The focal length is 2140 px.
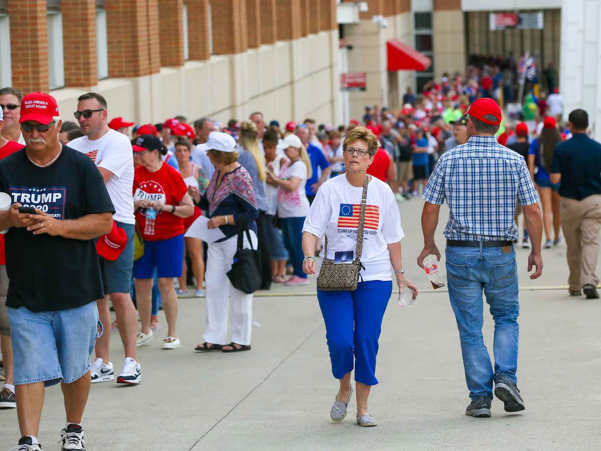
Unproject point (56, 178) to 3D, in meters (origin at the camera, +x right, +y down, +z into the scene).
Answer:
(-1.25, -0.24, 11.00)

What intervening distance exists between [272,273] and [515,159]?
13403 millimetres

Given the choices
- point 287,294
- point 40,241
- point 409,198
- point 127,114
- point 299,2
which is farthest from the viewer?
point 299,2

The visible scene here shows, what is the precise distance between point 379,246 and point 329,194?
0.43m

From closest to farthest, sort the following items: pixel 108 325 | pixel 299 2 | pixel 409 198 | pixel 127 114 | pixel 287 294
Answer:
pixel 108 325, pixel 287 294, pixel 127 114, pixel 409 198, pixel 299 2

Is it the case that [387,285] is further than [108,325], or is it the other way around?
[108,325]

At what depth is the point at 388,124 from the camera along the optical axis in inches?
1929

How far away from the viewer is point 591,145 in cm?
2141

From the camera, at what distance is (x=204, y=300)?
23.9 meters

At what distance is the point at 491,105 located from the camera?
13144 mm

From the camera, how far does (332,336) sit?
12765 millimetres

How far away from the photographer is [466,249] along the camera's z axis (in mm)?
13004

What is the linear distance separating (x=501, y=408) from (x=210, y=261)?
5.12 m

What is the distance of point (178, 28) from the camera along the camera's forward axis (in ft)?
129

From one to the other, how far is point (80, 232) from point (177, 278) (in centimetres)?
1537

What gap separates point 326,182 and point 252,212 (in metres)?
4.83

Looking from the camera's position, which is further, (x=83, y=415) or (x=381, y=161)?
(x=381, y=161)

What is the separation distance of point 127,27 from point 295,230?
8999mm

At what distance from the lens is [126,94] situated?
3335 centimetres

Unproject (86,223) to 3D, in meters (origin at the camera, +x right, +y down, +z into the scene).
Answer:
(-1.10, -0.01, 10.96)

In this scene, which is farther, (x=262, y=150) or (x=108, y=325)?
(x=262, y=150)

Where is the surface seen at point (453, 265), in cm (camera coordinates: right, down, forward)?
(94, 25, 1309)

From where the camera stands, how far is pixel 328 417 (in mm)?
13492
